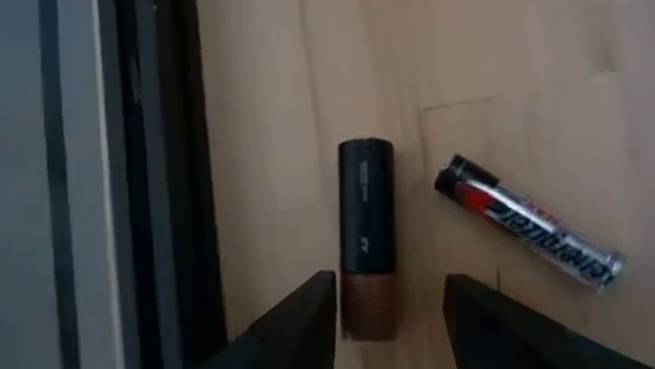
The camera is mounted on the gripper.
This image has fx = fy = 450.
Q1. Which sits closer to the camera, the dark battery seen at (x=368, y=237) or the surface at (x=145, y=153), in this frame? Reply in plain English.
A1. I'd say the dark battery seen at (x=368, y=237).

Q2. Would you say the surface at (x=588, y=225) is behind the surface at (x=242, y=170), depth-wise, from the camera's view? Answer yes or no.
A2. No.

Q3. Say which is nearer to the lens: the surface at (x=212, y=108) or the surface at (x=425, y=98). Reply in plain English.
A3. Closer: the surface at (x=425, y=98)

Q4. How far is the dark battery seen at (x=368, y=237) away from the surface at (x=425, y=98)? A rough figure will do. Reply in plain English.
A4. Best guess: 4 centimeters.

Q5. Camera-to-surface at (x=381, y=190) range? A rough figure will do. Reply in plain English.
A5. Roughly 10 centimeters from the viewpoint.

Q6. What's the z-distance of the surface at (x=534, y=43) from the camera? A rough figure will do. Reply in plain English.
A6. Estimated at 10 centimeters.

